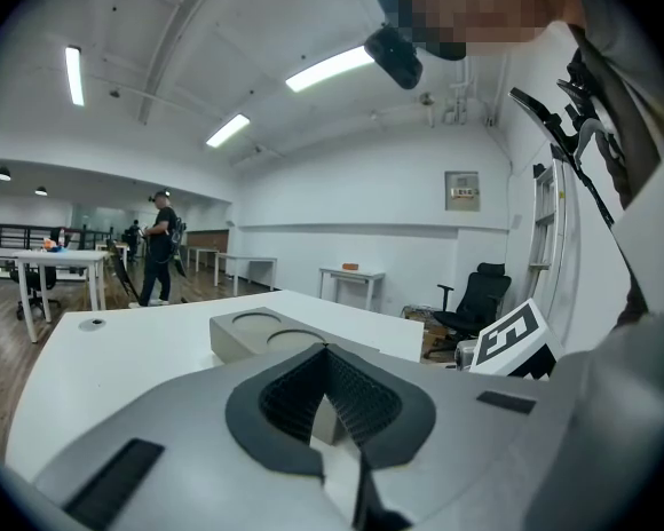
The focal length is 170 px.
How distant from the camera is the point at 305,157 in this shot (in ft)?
9.950

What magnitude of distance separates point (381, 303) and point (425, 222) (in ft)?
4.271

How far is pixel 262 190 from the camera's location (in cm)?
364.4

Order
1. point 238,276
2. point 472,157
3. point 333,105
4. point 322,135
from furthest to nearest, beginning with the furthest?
point 238,276 → point 322,135 → point 333,105 → point 472,157

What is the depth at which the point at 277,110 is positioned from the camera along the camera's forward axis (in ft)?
7.275

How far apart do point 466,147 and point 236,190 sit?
495.8 centimetres

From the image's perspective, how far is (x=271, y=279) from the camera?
142.12 inches

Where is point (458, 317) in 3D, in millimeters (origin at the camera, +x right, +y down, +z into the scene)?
(1293, 538, 1534)

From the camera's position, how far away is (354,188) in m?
2.593

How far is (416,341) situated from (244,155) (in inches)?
187.97

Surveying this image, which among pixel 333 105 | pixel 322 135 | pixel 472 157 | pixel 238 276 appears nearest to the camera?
pixel 472 157

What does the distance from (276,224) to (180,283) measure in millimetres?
2391

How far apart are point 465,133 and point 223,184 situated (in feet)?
16.515

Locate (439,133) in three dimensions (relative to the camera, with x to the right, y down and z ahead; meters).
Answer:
(1.558, -1.878, 1.899)

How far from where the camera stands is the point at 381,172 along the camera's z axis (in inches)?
93.05

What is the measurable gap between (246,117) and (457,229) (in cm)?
328.5

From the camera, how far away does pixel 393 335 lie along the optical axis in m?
0.400

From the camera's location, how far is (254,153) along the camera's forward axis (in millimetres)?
3199

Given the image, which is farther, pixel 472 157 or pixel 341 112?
pixel 341 112

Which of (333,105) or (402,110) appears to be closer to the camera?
(402,110)

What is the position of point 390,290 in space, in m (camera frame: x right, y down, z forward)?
(0.856, 0.359, 2.453)

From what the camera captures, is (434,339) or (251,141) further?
(251,141)

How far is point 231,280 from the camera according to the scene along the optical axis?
12.663 feet
